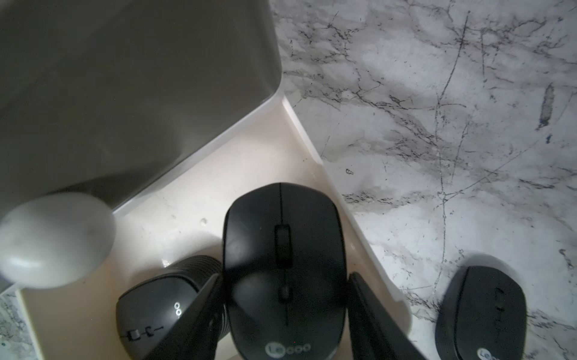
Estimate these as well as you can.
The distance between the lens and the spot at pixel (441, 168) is 21.5 cm.
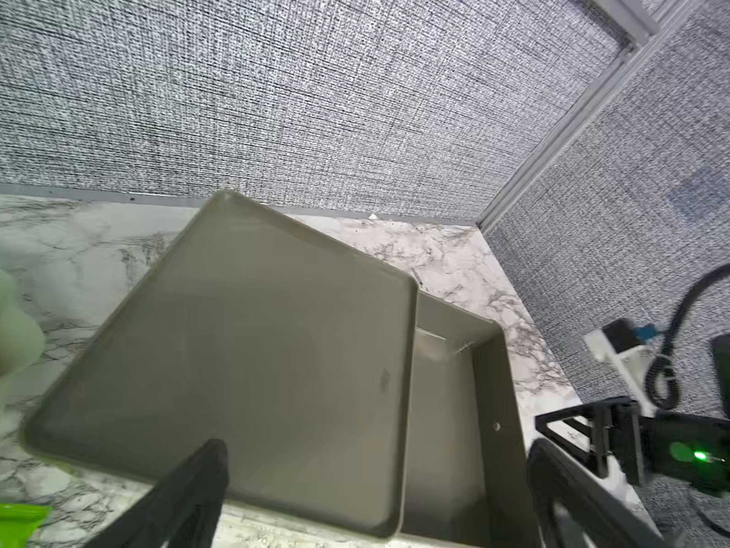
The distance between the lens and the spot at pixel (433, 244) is 70.8 cm.
